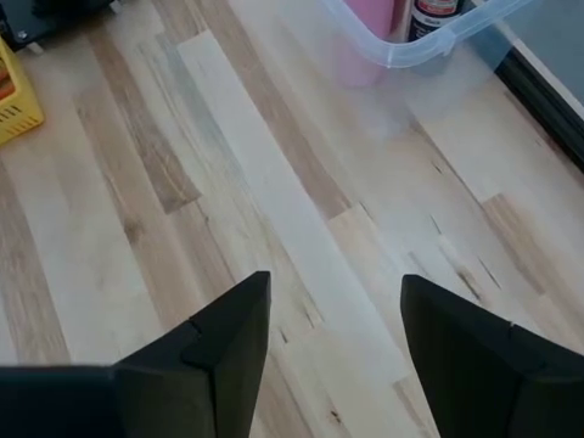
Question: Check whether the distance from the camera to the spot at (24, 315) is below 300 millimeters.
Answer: nope

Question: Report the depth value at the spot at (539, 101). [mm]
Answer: 367 millimeters

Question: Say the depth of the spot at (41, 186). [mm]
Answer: 419 millimeters

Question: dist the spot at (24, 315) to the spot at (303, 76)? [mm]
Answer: 365 millimeters

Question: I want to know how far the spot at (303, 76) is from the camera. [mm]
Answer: 423 millimeters

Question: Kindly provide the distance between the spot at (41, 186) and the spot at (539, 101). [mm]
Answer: 507 millimeters

